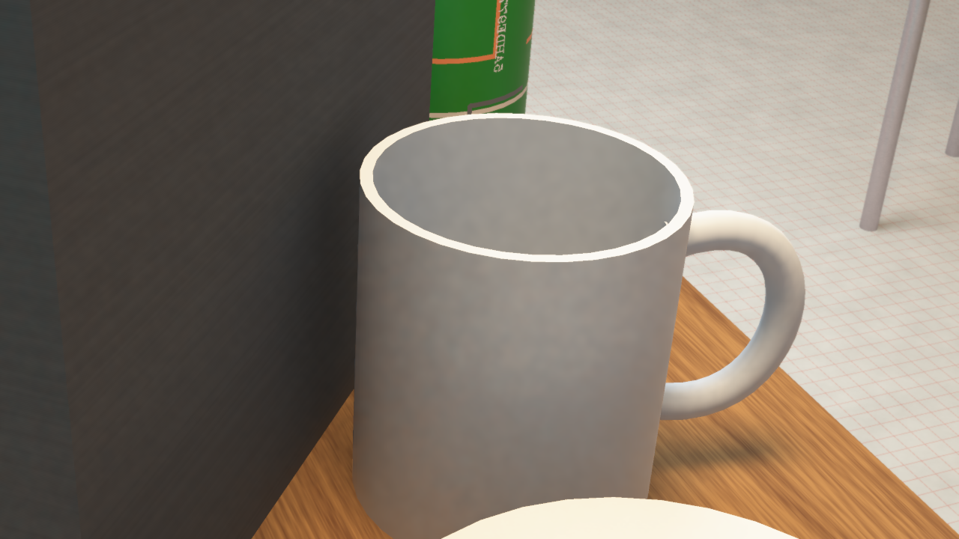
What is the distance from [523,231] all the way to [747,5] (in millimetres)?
2870

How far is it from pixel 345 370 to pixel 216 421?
87mm

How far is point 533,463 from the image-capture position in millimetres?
322

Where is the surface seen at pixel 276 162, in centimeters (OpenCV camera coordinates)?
(-4.5, -2.4, 31.1)

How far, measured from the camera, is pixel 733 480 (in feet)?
1.24

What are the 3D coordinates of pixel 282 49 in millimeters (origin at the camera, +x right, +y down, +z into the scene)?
(-42, -47, 301)

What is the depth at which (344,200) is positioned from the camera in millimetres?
361

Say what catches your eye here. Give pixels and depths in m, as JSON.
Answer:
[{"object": "mug", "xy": [532, 335], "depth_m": 0.305}]

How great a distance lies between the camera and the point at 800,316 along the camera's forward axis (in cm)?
35.9

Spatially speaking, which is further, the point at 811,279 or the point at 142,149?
the point at 811,279

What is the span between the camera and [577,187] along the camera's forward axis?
1.204ft

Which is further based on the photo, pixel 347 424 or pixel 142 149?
pixel 347 424

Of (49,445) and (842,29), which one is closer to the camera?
(49,445)

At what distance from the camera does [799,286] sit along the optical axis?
35.4 centimetres

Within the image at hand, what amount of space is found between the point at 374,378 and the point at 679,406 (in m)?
0.08

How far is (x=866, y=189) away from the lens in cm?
233.4

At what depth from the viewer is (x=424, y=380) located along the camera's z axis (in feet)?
1.04

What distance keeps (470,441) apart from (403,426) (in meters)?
0.02
